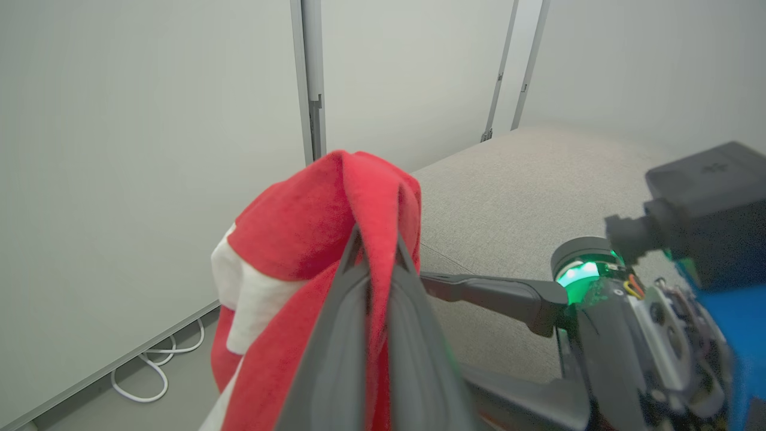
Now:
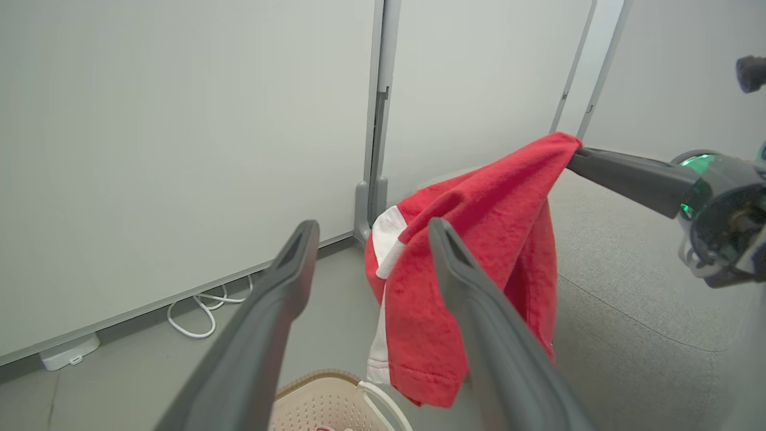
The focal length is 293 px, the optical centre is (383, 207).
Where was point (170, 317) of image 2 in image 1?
[115, 383]
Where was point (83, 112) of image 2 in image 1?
out of view
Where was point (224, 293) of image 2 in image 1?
[172, 344]
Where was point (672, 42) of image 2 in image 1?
[594, 18]
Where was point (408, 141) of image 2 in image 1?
[350, 147]
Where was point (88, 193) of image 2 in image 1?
out of view
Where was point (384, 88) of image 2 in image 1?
[316, 97]
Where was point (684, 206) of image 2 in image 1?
moved
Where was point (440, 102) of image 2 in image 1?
[378, 102]
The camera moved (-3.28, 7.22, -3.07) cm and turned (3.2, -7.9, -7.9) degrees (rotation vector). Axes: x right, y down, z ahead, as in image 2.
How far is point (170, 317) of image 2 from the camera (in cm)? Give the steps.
Match in image 1: (115, 383)
Lens distortion: too large to triangulate
Depth by eye ≈ 66.2 cm
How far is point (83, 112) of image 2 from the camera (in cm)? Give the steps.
Match in image 1: out of view, so can't triangulate
Depth by eye ≈ 42.0 cm
